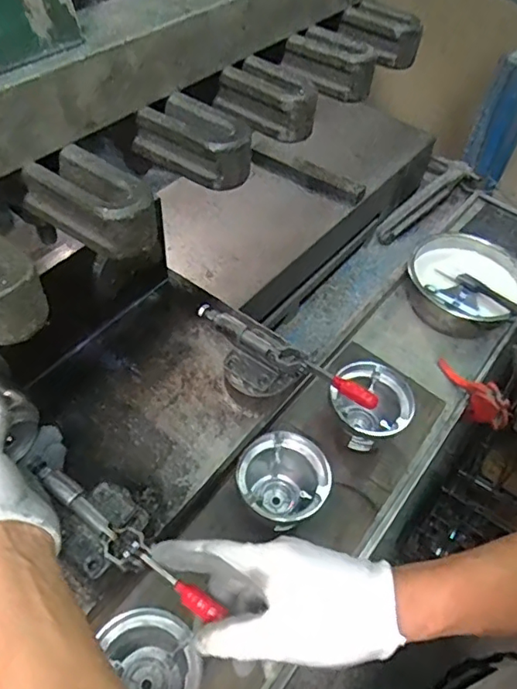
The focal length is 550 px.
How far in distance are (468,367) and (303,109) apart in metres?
0.56

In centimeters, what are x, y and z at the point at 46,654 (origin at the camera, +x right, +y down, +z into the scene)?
(-11.7, 17.1, 30.1)

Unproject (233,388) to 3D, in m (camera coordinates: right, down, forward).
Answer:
(-0.024, 0.041, 0.511)

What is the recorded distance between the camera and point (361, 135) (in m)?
0.93

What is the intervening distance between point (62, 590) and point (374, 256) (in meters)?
0.78

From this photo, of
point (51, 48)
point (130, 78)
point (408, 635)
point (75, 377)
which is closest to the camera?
point (51, 48)

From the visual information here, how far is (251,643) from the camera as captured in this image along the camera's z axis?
12.76 inches

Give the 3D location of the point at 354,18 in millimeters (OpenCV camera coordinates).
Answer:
(67, -228, 382)

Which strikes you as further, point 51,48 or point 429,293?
point 429,293

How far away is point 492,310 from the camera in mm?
743

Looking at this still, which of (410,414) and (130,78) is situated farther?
(410,414)

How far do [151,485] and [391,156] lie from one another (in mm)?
738

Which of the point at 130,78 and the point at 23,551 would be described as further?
the point at 23,551

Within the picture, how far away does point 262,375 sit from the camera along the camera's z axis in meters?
0.51

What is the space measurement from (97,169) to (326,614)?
10.98 inches

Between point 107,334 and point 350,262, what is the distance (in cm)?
51.2

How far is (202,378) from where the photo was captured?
557mm

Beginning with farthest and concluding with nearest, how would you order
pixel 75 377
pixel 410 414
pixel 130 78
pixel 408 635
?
pixel 410 414 → pixel 75 377 → pixel 408 635 → pixel 130 78

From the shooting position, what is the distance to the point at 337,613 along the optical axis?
32.8 cm

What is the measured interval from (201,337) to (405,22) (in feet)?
1.12

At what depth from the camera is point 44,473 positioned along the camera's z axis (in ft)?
1.34

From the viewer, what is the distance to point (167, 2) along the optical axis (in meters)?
0.28

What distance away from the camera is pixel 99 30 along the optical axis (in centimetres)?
25.8
